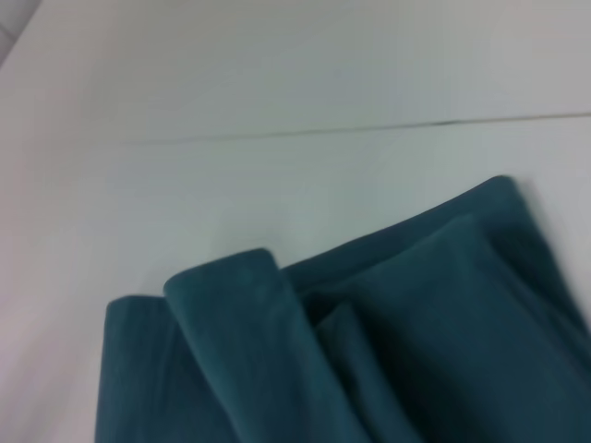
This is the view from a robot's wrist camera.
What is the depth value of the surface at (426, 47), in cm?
42.6 cm
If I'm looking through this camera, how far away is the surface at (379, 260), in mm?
342 mm
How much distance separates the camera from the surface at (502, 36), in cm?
39.7 cm
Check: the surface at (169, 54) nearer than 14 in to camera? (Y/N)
N
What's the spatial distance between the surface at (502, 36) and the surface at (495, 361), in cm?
23.6 cm
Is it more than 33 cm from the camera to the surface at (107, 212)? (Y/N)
Y
